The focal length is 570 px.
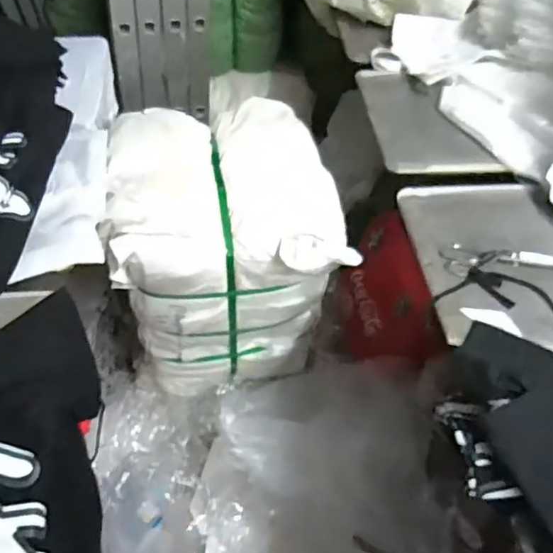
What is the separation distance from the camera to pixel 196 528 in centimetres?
138.0

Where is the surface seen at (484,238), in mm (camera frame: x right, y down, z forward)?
(380, -71, 1104)

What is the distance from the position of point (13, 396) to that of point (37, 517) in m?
0.18

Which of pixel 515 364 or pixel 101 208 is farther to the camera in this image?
pixel 101 208

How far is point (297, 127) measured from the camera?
1.38 metres

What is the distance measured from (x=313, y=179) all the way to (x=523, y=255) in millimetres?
471

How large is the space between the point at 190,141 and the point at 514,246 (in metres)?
0.74

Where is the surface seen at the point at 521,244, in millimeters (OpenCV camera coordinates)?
(439, -58, 1086)

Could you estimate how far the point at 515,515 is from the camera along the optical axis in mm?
768

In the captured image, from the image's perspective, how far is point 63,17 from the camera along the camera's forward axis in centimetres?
197.7

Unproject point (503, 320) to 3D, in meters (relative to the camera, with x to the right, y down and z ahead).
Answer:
(0.363, 0.072, 0.966)

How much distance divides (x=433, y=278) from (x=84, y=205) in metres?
0.68

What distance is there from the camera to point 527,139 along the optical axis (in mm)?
1247

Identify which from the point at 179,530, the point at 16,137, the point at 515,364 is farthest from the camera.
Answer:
the point at 179,530

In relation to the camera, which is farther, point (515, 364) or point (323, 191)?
point (323, 191)

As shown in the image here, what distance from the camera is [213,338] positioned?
4.706 ft

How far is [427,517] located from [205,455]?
23.57 inches

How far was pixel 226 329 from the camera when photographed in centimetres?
139.9

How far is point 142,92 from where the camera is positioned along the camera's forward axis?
1.73 metres

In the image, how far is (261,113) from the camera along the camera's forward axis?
1.38m

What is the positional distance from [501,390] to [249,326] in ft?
2.42

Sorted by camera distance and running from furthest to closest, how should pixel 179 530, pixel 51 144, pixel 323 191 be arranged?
pixel 179 530 > pixel 323 191 > pixel 51 144
